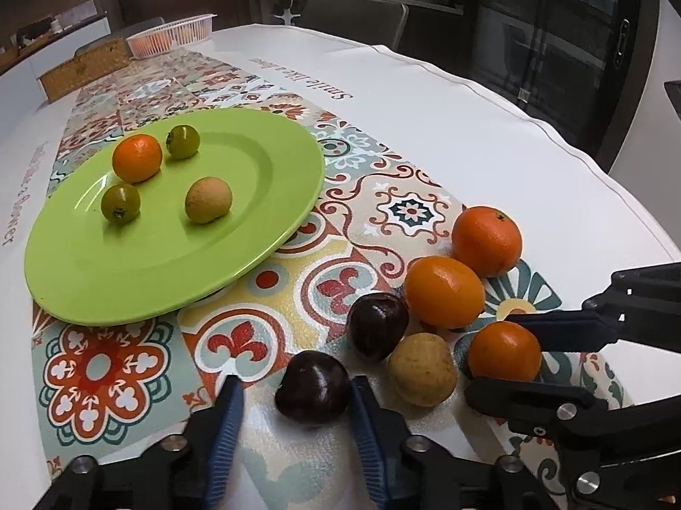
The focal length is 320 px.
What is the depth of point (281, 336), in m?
0.143
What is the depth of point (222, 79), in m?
0.366
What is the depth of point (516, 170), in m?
0.217
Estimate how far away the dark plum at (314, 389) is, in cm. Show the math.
Actual span: about 2.7 cm
Opposite edges: (301, 423), (329, 355)
Span in the image = sqrt((329 - 301)^2 + (423 - 355)^2) = 74 px
Distance from the camera = focal length * actual span / span in the image = 320 * 2.7 / 74 = 11.7 cm
